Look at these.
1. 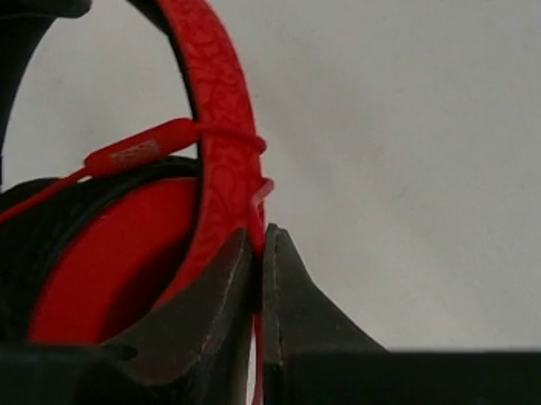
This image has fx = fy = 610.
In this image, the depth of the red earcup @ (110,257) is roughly eighteen centimetres.
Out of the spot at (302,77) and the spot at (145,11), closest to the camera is the spot at (145,11).
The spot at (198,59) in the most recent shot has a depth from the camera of nineteen centimetres.
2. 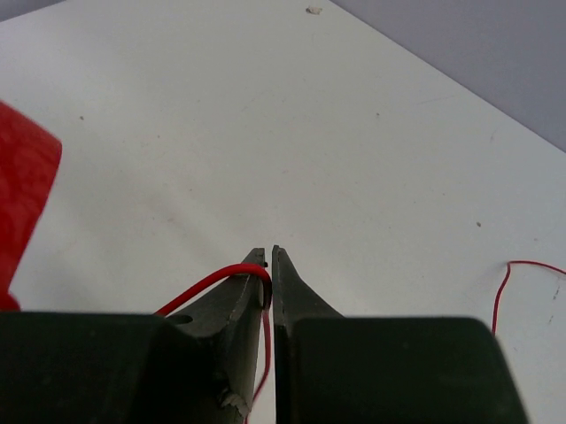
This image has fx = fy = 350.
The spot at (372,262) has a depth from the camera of thirty-nine centimetres.
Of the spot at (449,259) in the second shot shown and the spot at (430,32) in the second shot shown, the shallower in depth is the spot at (449,259) in the second shot shown.
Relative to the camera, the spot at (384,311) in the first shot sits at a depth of forty-one centimetres.
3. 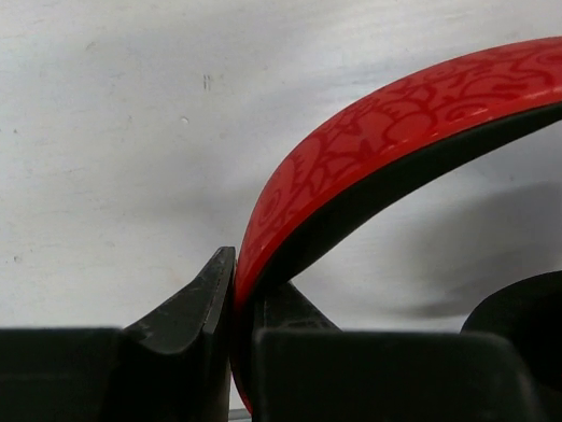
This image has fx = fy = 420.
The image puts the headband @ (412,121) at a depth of eight centimetres.
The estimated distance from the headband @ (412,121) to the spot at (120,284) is nineteen centimetres.
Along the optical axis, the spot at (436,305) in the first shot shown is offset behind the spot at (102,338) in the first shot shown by twenty-three centimetres.
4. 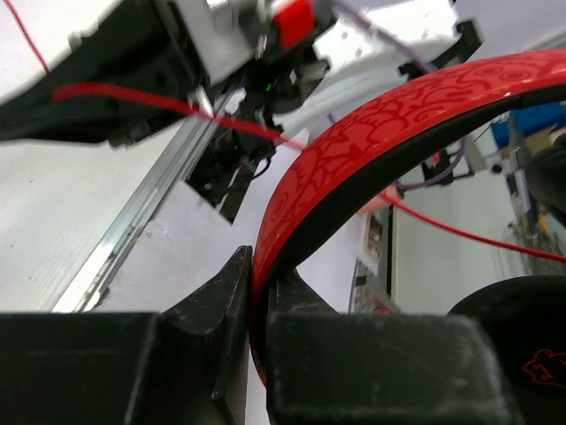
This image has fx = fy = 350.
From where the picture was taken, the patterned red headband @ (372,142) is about nine centimetres away.
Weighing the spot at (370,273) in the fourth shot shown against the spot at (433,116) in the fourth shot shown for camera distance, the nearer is the spot at (433,116) in the fourth shot shown.
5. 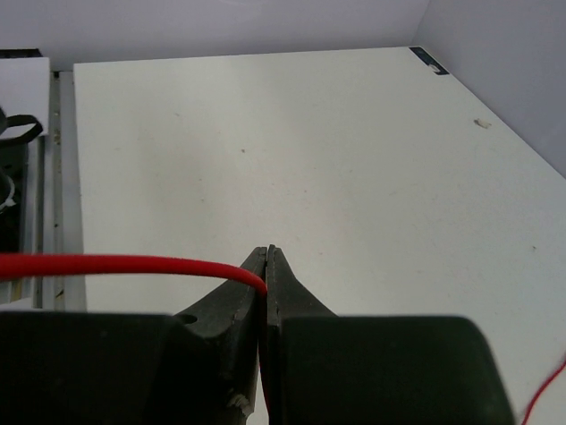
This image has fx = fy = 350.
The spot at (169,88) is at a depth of fifty-five centimetres.
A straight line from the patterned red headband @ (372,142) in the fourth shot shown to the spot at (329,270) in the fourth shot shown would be seventy-three centimetres long.
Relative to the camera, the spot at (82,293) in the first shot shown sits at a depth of eighteen centimetres.
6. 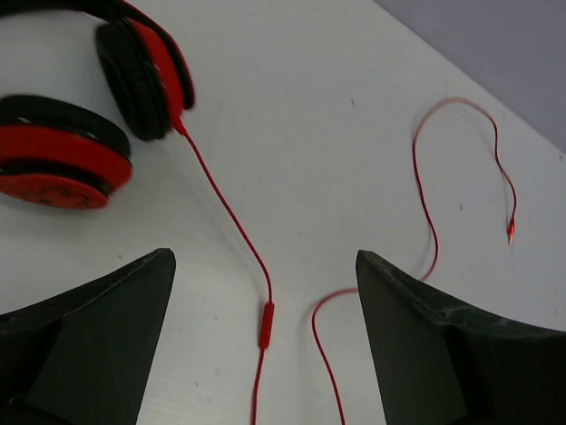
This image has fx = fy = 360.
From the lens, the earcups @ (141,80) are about twenty-four centimetres away.
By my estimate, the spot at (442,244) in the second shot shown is forty-one centimetres from the camera.
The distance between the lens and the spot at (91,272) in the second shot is thirty-five centimetres.
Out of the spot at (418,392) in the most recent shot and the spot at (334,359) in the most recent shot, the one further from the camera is the spot at (334,359) in the most recent shot.
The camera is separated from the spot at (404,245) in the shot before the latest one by forty-three centimetres.
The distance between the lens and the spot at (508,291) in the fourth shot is sixteen centimetres.
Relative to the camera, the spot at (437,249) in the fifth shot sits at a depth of forty-three centimetres.
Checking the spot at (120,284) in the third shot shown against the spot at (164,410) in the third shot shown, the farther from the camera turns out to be the spot at (120,284) in the third shot shown.
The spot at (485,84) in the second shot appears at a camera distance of fifty-four centimetres.
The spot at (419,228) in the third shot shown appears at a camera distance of twenty-one centimetres.
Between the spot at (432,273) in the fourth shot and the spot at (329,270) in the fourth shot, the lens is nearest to the spot at (329,270) in the fourth shot.
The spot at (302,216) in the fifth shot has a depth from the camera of forty-three centimetres.
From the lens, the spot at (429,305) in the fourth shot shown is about two hundred thirty-eight centimetres away.
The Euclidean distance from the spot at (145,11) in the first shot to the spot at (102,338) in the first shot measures eleven centimetres.
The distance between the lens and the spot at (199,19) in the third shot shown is seventeen centimetres.
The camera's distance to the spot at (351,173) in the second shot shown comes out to forty-five centimetres.
